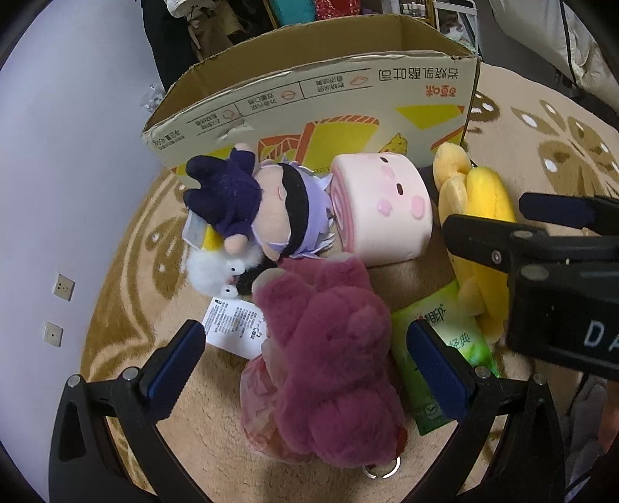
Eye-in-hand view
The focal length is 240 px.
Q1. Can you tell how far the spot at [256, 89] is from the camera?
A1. 11.4cm

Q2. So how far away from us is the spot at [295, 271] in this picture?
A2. 15.2cm

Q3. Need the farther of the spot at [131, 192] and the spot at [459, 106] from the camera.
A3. the spot at [131, 192]

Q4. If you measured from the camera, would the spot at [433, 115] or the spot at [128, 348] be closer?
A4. the spot at [433, 115]

